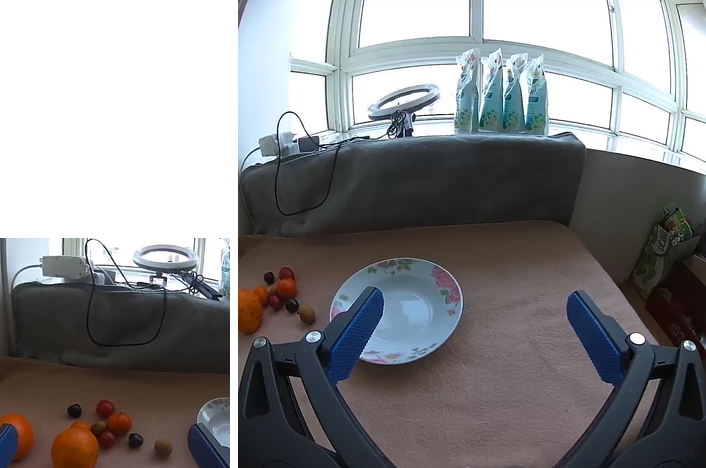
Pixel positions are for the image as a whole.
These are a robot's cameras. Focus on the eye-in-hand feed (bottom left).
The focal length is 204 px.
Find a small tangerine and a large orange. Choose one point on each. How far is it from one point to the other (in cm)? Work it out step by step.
Small tangerine: at (119, 422), depth ~ 31.7 cm
Large orange: at (75, 456), depth ~ 22.4 cm
Difference in the image plane ~ 6.2 cm
Depth difference = 31.7 - 22.4 = 9.3 cm
Distance = sqrt(difference in the image plane**2 + depth difference**2) = sqrt(6.2**2 + 9.3**2) = 11.2 cm
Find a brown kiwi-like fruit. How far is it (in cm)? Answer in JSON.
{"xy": [162, 448], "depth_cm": 28.2}
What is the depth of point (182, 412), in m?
0.37
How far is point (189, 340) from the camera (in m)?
0.41
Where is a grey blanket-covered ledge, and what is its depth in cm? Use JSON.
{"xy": [152, 329], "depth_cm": 41.9}
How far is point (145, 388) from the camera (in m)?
0.44
